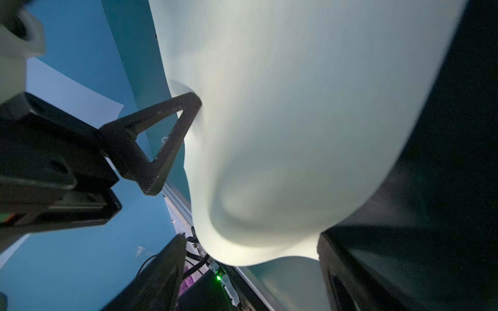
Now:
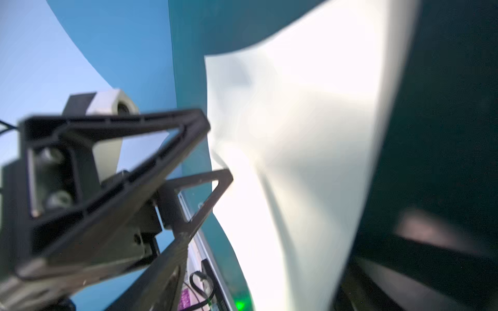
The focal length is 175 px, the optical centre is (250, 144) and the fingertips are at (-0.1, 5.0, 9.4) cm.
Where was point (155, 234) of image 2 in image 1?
[110, 185]
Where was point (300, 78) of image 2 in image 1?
out of view
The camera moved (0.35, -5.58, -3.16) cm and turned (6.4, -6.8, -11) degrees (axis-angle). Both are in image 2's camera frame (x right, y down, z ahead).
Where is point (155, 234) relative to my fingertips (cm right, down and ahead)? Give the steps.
Match in image 1: (110, 185)
Lens distortion: small
Corrected for the turn = (110, 185) rotated by (-6.4, 6.8, 11) degrees = (132, 177)
Shift in y = 177 - 234 = -57 px
Pixels from centre = 177 - 144 = 33 px
Depth = (focal length × move down - pixels from centre × move ahead) / shift = (175 × (-5.58) - 33 × (-3.16)) / (-57) = (-976.5 - (-104.28)) / (-57) = -872.22 / (-57) = 15.3 cm
Right of the camera ≈ -8.3 cm
Down from the camera ≈ 7.5 cm
Offset = (right, down, depth) - fingertips = (-8.3, 7.5, 15.3) - (-0.1, 5.0, 9.4) = (-8.2, 2.5, 5.9) cm
If I closed now, would that point be between the fingertips? no
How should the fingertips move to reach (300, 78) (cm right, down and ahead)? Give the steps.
Match in image 1: out of view, so can't triangulate
Depth by eye ≈ 8.5 cm
Right of the camera ≈ 2.5 cm
Down from the camera ≈ -3.0 cm
Offset = (right, down, depth) - fingertips = (2.5, -3.0, 8.5) - (-0.1, 5.0, 9.4) = (2.6, -8.0, -0.9) cm
If I closed now, would that point be between the fingertips? no
